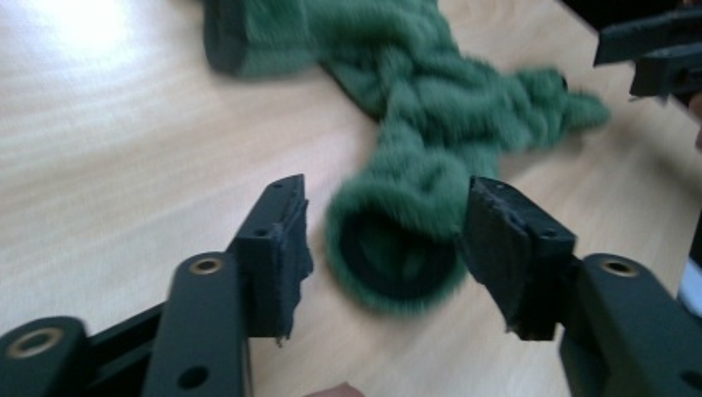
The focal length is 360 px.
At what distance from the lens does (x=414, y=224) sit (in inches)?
5.33

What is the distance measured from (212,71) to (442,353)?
15.6cm

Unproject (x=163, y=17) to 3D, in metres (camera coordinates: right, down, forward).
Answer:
(-0.091, -0.088, 0.172)

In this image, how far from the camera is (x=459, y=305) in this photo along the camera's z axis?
149 mm

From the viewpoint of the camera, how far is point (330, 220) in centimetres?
13.6

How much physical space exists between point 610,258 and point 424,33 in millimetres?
151

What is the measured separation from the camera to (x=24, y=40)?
0.137m

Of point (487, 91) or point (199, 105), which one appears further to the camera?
point (487, 91)

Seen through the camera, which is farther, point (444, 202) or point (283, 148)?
point (283, 148)

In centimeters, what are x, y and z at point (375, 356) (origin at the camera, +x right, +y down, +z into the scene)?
(0.8, 5.5, 12.4)

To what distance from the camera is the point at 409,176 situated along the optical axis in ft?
0.482

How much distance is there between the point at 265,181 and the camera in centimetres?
14.5

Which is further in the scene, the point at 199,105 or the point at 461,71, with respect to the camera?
the point at 461,71

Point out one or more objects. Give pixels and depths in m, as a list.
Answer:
- garment [398,248]: 0.140 m

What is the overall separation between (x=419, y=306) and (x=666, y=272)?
0.629ft

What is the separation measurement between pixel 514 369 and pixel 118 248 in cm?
15.0

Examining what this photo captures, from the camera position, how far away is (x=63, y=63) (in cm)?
13.8

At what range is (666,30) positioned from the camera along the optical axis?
0.747 feet
